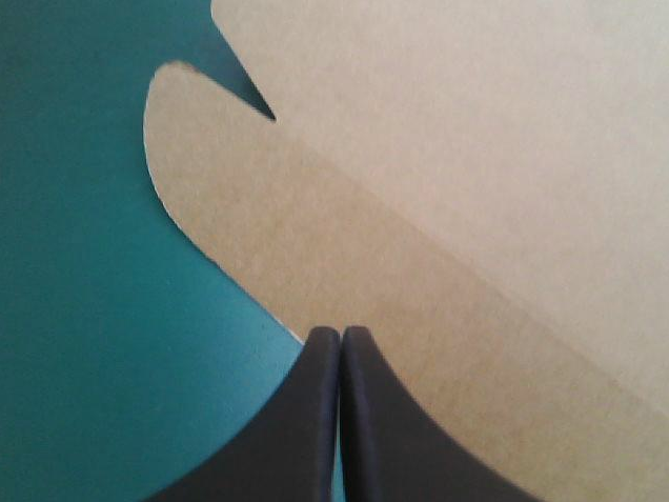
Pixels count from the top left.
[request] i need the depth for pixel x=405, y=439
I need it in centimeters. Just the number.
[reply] 7.6
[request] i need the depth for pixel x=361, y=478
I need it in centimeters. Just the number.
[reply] 7.1
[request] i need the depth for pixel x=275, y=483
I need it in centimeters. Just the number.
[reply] 6.3
